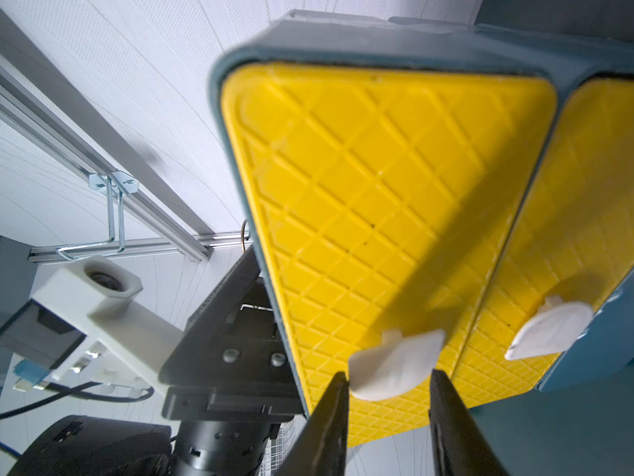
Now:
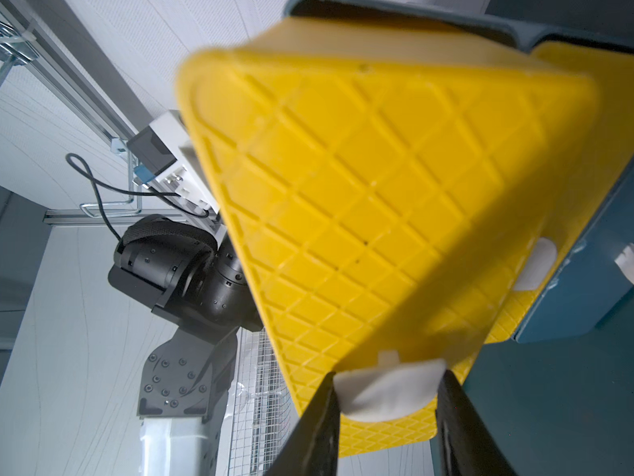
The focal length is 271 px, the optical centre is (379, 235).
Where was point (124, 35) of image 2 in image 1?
[94, 67]
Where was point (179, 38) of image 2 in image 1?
[154, 66]
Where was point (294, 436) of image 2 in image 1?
on the gripper
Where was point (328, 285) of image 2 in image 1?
moved
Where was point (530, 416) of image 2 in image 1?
[555, 454]
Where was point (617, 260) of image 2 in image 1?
out of view
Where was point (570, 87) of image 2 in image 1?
moved
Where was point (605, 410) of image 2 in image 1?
out of view
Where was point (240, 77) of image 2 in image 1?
moved
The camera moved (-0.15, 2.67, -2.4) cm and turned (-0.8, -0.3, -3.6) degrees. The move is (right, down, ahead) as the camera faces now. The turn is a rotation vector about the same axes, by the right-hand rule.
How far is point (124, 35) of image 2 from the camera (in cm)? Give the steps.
Same point in image 1: (94, 67)
Lens distortion: small, but non-square pixels can throw off triangulation
Estimated depth ≈ 37.0 cm
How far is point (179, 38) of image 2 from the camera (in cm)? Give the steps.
Same point in image 1: (154, 66)
Lens distortion: small, but non-square pixels can throw off triangulation
Estimated depth ≈ 38.0 cm
